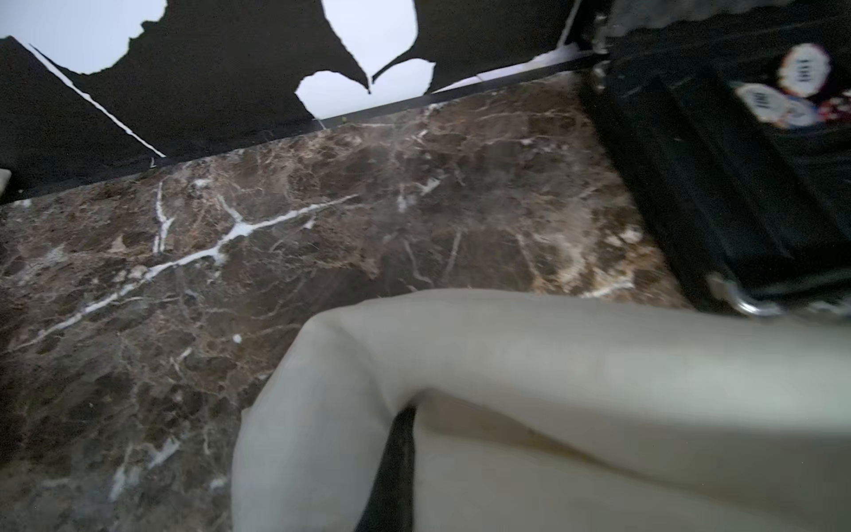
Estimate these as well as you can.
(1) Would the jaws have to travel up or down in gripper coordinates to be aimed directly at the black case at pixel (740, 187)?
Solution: up
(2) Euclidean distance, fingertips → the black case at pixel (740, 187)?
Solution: roughly 27.5 cm
